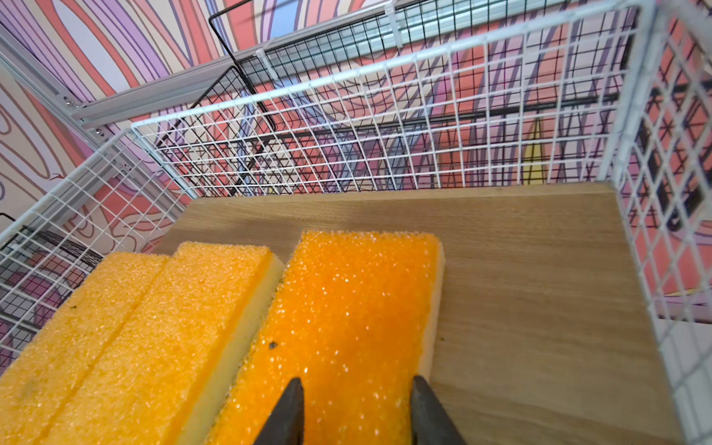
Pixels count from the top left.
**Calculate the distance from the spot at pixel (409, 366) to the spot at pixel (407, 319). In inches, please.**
As the crow flies, the spot at pixel (409, 366) to the spot at pixel (407, 319) is 0.6 in.

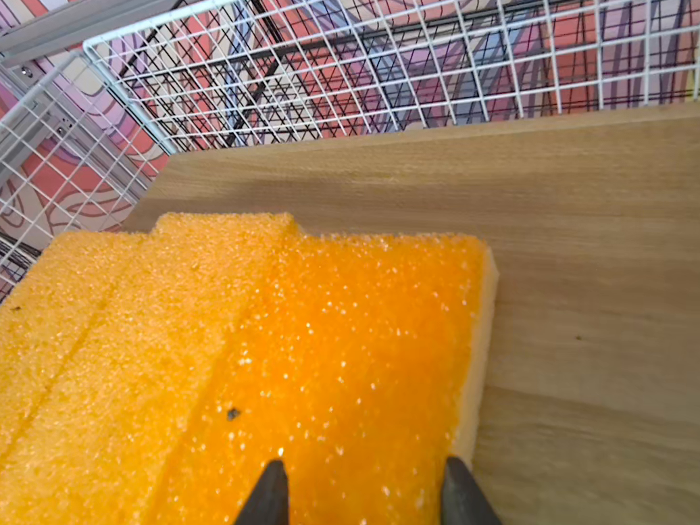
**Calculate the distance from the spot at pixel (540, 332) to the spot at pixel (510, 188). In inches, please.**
As the crow flies, the spot at pixel (540, 332) to the spot at pixel (510, 188) is 2.0 in.

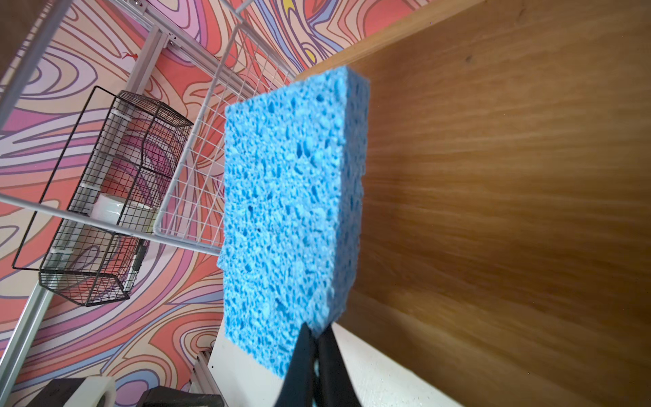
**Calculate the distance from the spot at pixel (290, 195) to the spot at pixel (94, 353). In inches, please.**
As the crow flies, the spot at pixel (290, 195) to the spot at pixel (94, 353) is 29.0 in.

